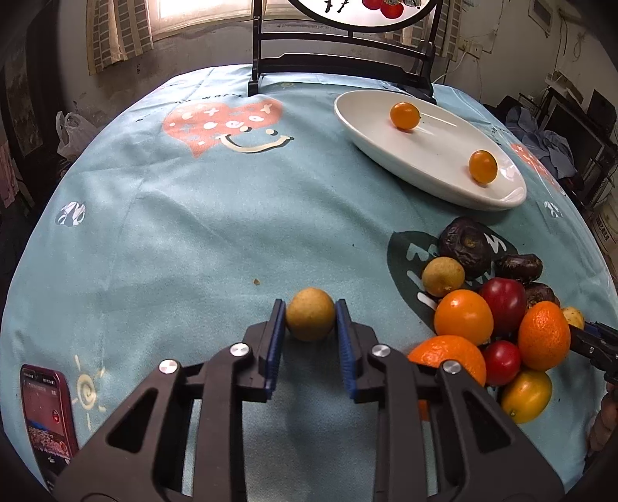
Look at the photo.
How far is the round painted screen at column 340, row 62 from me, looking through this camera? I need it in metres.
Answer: ~0.353 metres
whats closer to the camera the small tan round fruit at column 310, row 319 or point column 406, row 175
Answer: the small tan round fruit at column 310, row 319
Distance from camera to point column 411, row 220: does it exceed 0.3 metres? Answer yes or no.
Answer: no
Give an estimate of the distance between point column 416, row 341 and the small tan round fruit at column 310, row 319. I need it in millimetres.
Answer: ~69 millimetres
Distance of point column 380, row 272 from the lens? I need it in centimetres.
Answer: ~14.9 centimetres
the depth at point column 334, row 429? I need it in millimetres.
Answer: ~91 millimetres
